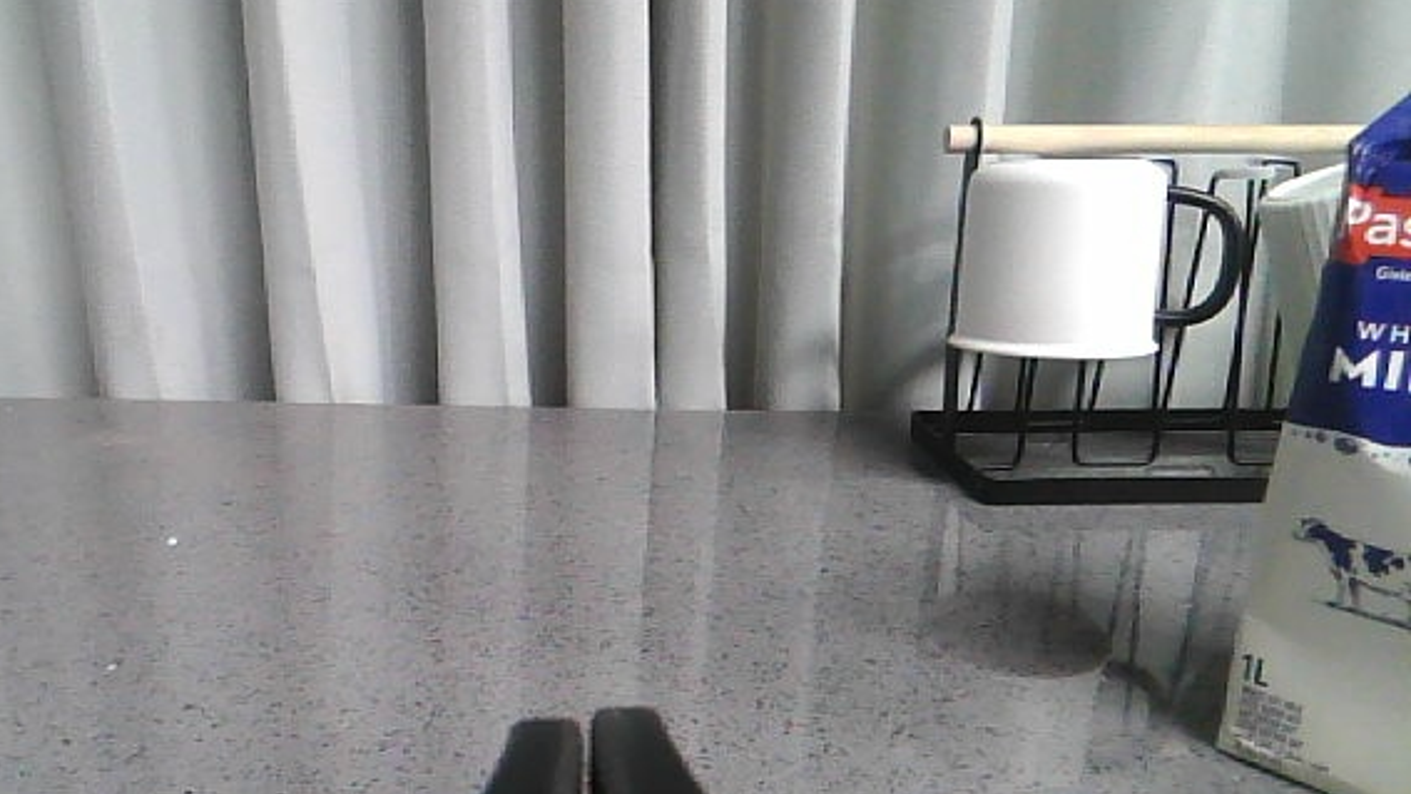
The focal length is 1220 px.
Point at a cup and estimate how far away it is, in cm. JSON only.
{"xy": [1058, 270], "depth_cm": 55.7}
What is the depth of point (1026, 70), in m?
0.731
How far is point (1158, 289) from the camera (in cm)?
57.4
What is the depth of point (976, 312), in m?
0.592
